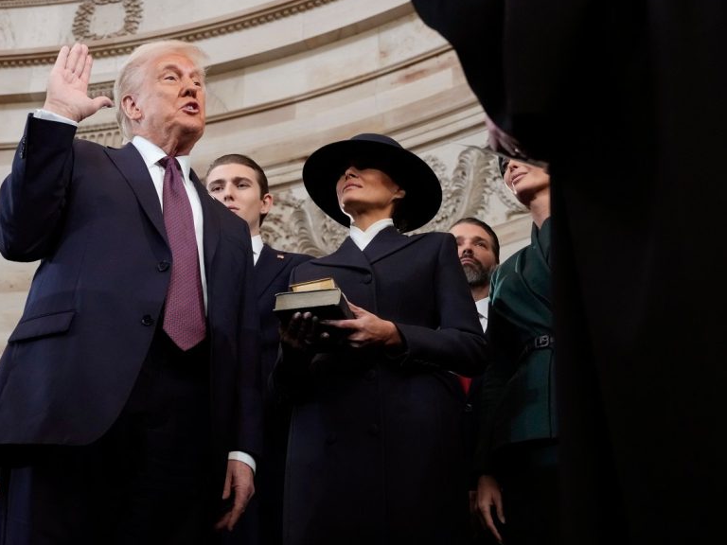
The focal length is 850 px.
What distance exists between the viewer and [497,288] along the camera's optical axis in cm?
243

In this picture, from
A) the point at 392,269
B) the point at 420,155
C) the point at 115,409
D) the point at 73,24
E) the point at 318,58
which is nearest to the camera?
the point at 115,409

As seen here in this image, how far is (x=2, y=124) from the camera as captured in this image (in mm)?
7108

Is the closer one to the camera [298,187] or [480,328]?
[480,328]

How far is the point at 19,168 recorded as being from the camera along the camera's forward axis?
6.14ft

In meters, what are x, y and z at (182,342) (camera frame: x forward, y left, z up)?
(1.96, 0.42, -0.16)

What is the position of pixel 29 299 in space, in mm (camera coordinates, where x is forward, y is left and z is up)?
(1959, 764, -62)

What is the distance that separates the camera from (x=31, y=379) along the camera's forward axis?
1783 millimetres

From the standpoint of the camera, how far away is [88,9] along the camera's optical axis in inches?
306

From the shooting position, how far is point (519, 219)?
4.96m

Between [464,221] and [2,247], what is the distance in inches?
97.2

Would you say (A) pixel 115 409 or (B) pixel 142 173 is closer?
(A) pixel 115 409

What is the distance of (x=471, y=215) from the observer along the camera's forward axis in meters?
5.19

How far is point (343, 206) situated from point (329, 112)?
357 centimetres

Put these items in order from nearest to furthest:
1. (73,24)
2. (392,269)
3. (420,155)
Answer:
(392,269) < (420,155) < (73,24)

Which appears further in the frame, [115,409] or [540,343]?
[540,343]

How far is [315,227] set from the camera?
230 inches

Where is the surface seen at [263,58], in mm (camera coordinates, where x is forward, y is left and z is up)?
(6702, 784, 1683)

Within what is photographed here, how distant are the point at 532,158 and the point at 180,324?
114 cm

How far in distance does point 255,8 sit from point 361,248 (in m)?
4.84

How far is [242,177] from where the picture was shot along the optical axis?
3507 mm

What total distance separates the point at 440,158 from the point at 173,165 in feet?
11.0

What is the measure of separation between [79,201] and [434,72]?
4079mm
